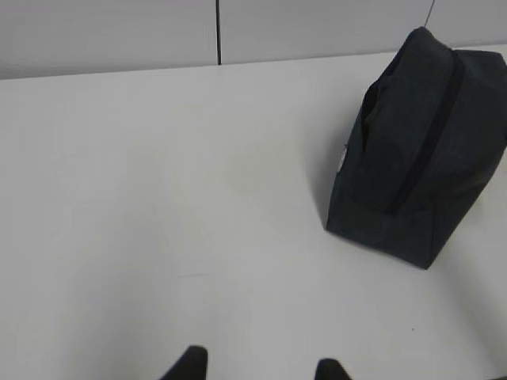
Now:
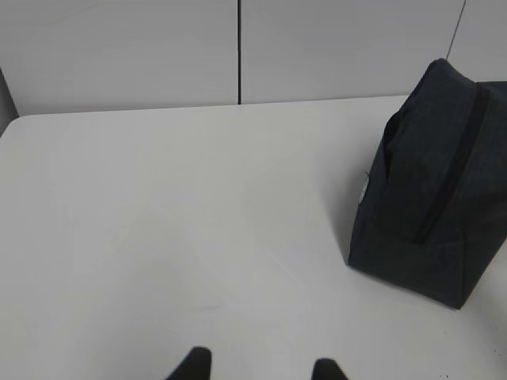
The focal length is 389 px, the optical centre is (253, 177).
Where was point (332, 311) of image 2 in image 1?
[310, 274]
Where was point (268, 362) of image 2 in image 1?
[250, 322]
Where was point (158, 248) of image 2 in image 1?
[144, 217]
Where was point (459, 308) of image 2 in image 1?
[426, 268]
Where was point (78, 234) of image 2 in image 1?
[64, 205]
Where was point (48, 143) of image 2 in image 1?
[25, 109]
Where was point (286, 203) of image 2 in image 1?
[268, 169]
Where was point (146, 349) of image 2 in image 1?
[137, 314]
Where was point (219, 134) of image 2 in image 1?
[200, 98]
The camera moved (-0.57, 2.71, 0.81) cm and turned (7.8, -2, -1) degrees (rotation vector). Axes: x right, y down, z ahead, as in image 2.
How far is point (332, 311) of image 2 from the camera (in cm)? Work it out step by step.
In image 1: (310, 274)
Lens distortion: small
Without the rotation = (310, 274) rotated by (-7.8, 2, 1) degrees = (325, 335)
Parallax in y = 335 − 311 = 24 px
Pixels from centre = 335 − 177 = 158 px
Depth = (focal length × move down − pixels from centre × move ahead) ÷ parallax = (389 × 2.71 − 158 × 0.81) ÷ 24 = (1054.19 − 127.98) ÷ 24 = 926.21 ÷ 24 = 38.6 cm
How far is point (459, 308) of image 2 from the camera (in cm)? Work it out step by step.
In image 1: (426, 268)
Lens distortion: small
Without the rotation = (426, 268) rotated by (-7.8, 2, 1) degrees = (448, 332)
Parallax in y = 332 − 308 = 24 px
Pixels from centre = 332 − 177 = 155 px
Depth = (focal length × move down − pixels from centre × move ahead) ÷ parallax = (389 × 2.71 − 155 × 0.81) ÷ 24 = (1054.19 − 125.55) ÷ 24 = 928.64 ÷ 24 = 38.7 cm
